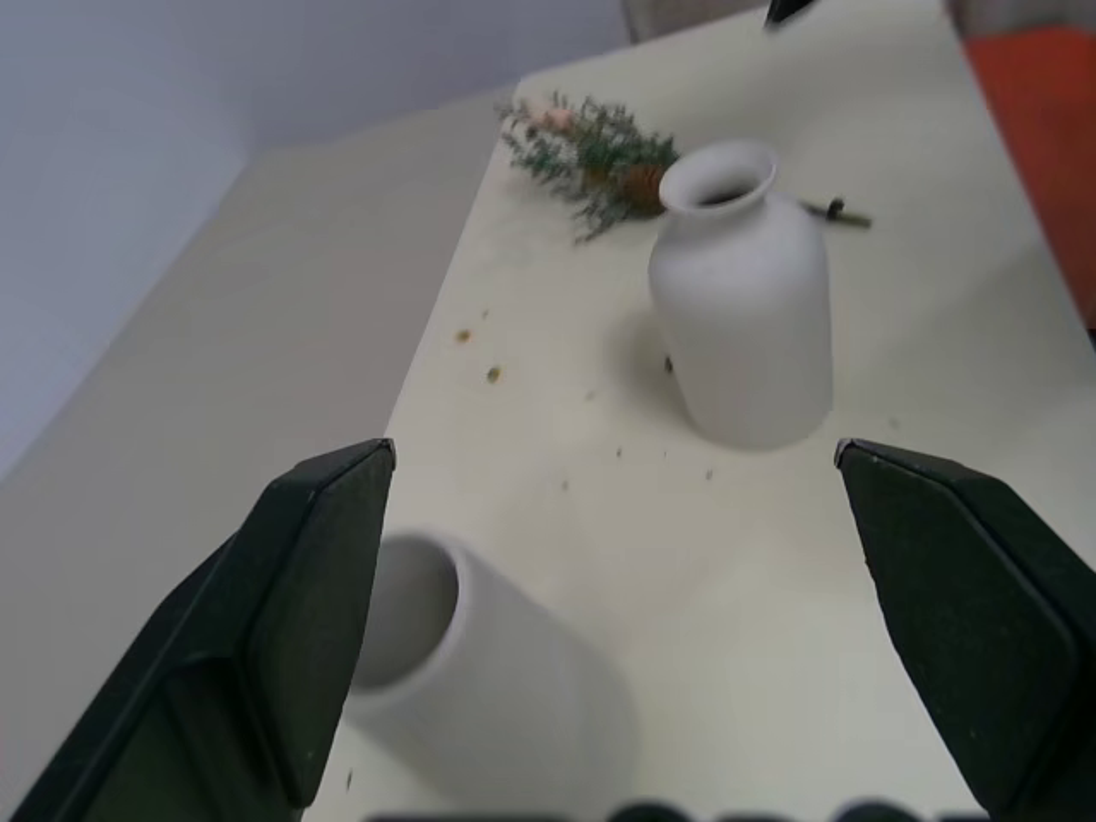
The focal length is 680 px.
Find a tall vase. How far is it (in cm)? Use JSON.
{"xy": [740, 273], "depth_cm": 26.9}
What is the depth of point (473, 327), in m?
0.459
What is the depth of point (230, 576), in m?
0.065
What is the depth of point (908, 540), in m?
0.084
